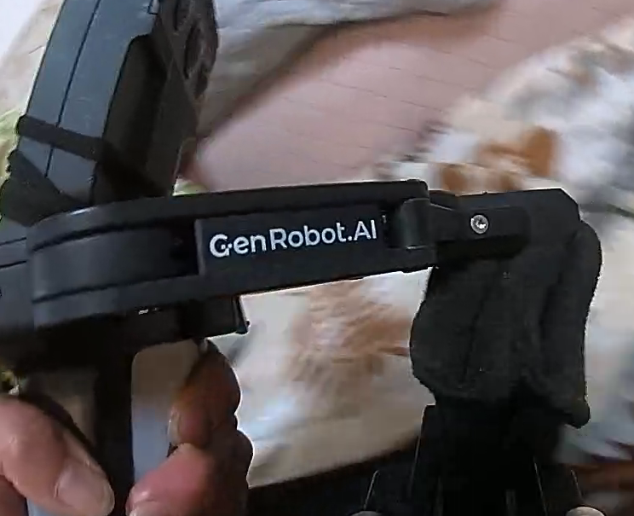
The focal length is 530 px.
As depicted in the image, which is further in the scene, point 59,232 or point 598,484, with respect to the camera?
point 598,484

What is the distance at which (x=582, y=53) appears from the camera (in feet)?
1.462

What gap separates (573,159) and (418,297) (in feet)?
0.479

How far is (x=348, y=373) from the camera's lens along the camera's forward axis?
332mm

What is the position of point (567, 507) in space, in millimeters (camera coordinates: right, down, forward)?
(40, 43, 74)

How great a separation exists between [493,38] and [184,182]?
0.447 m

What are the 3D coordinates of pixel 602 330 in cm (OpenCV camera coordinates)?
(13.4, 3.4, 22.1)

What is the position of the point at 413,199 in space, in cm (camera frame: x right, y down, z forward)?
(1.8, -1.1, 9.6)

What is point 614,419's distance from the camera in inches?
7.21

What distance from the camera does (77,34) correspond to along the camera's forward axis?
103 mm

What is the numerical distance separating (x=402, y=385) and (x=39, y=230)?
0.236 meters

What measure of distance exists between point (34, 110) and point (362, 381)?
253 millimetres

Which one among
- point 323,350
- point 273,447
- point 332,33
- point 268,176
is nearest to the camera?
point 273,447

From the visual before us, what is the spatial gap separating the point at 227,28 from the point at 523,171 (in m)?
0.388

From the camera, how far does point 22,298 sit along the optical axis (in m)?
0.080

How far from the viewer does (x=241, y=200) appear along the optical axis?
8.5cm

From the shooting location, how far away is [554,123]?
1.240 feet

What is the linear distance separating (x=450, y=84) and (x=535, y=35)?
11.1cm

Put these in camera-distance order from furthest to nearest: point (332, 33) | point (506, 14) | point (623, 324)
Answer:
point (332, 33) → point (506, 14) → point (623, 324)

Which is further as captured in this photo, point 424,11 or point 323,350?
point 424,11

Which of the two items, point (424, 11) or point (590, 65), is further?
point (424, 11)

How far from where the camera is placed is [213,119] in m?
0.682

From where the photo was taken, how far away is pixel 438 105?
1.885 ft
